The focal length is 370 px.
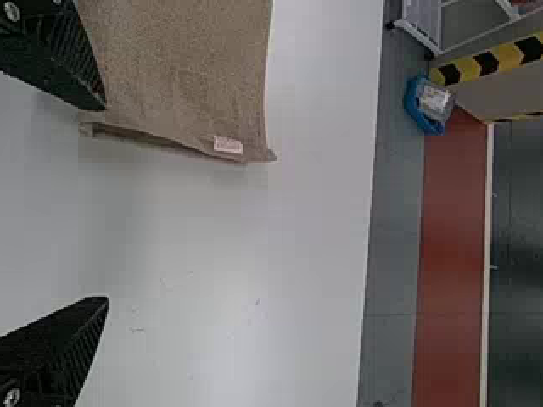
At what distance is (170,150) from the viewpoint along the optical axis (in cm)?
29.1

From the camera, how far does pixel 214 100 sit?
1.018ft

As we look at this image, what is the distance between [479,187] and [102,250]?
2821mm

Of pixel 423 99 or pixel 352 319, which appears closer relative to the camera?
pixel 352 319

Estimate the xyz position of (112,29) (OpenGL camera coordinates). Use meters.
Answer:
(-0.106, 0.116, -0.239)

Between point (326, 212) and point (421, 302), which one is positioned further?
point (421, 302)

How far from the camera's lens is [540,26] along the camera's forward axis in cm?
176.8

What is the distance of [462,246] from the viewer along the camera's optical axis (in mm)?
2405

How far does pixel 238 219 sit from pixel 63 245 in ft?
0.469

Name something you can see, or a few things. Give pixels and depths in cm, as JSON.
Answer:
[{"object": "pale label", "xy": [226, 146], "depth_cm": 29.0}]

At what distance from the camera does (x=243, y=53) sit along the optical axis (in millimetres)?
337

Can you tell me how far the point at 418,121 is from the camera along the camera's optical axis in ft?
6.772

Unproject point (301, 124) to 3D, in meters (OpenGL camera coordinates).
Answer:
(0.030, 0.082, -0.387)

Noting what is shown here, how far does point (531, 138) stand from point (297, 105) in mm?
3772

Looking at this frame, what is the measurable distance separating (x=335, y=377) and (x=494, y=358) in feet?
9.446

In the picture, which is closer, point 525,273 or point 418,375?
point 418,375

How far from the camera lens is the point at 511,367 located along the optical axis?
2.864 metres

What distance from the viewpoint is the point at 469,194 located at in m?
2.496
